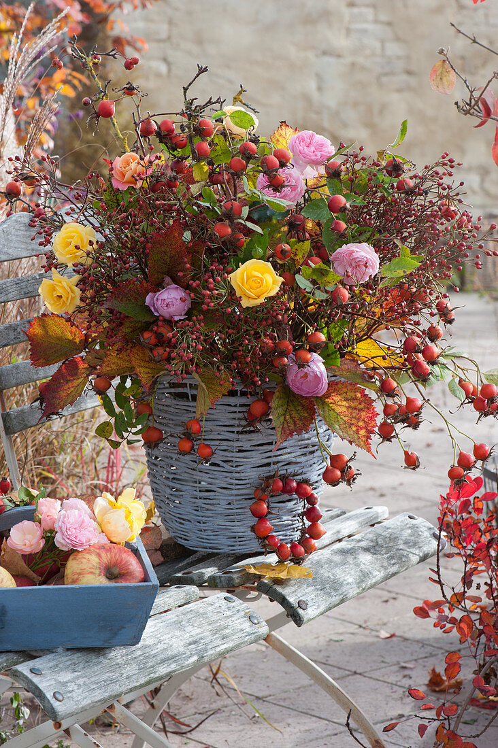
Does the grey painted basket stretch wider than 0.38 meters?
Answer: No
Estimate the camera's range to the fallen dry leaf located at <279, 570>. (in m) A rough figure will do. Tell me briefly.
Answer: Measured from the camera, the fallen dry leaf located at <279, 570> is 1.4 meters away.
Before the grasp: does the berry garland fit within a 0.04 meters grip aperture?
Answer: No
